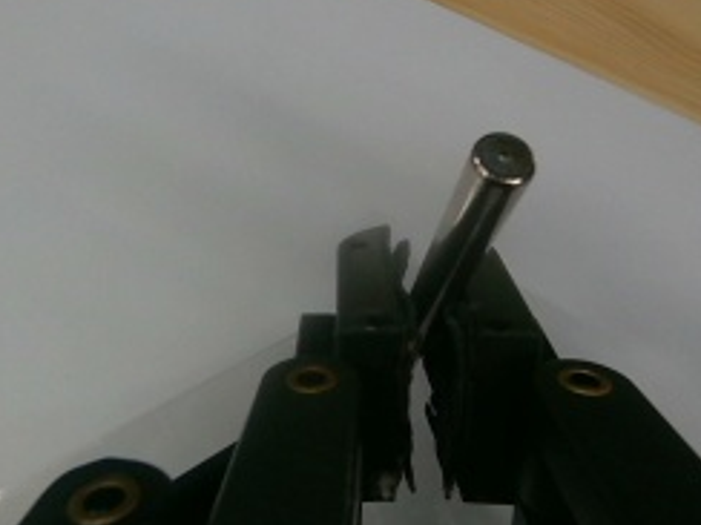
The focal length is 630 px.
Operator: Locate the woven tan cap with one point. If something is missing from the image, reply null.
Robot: null
Operator: Estimate the real-world distance between the spot at (492, 276) and the spot at (340, 253).
Robot: 2.6 cm
Operator: how far between the spot at (561, 107) and the similar metal pin at (475, 213)
If something is missing from the image, reply null.
Robot: 11.0 cm
